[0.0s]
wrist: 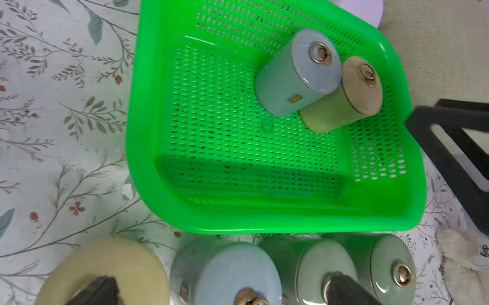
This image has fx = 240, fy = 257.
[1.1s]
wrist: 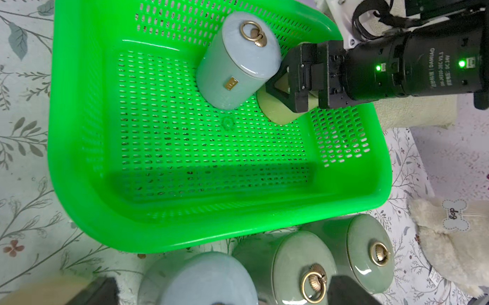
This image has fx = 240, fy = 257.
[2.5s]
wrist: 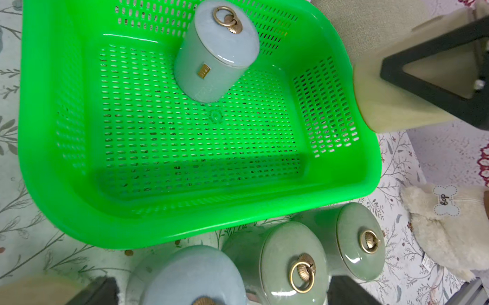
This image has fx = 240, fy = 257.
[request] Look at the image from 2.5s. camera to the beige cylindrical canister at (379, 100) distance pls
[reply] 21.6 cm.
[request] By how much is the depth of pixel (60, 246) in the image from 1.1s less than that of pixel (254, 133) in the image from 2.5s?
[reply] 15.1 cm.
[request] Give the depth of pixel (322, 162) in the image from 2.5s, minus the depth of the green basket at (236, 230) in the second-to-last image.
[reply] 19.4 cm.
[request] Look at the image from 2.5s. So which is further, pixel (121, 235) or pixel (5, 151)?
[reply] Pixel (5, 151).
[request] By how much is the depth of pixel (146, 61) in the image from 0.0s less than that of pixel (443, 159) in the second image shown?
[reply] 46.9 cm.
